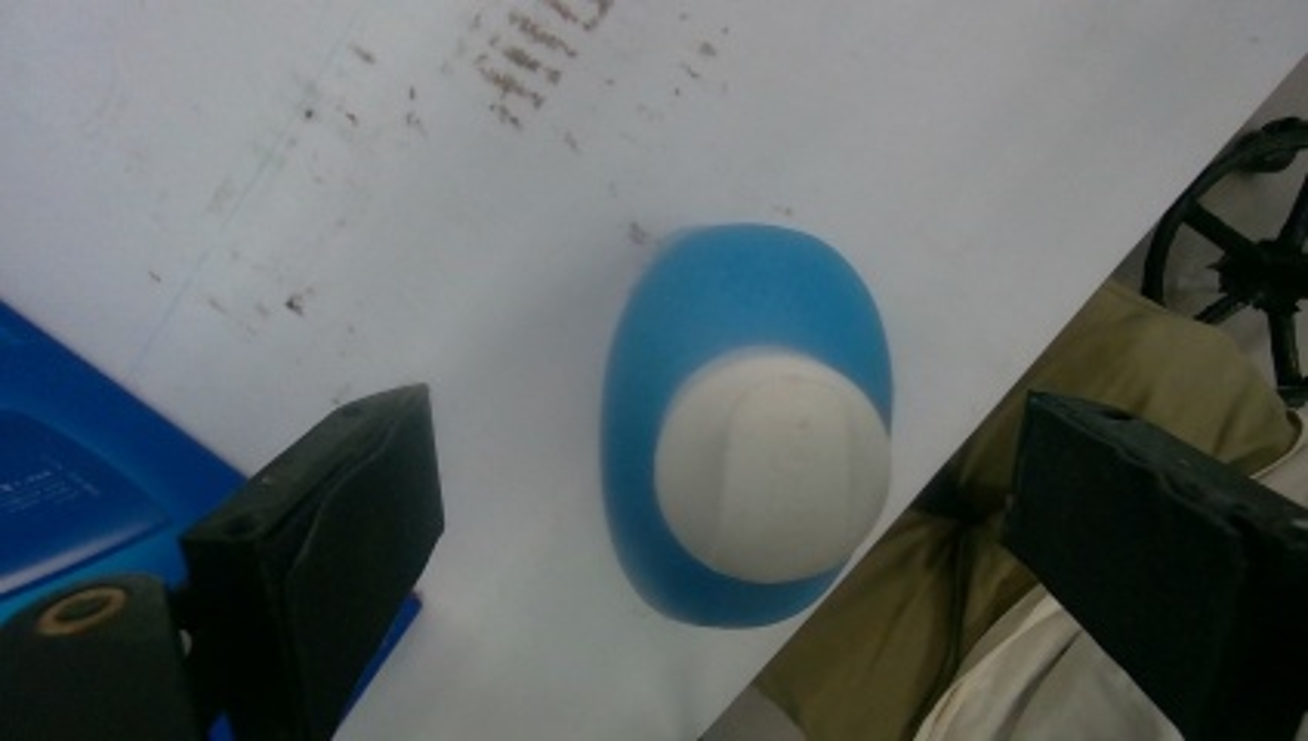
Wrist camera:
How much jaw opening does the white cap require?
[1] 3.1 centimeters
[2] 5.0 centimeters
=> [1]
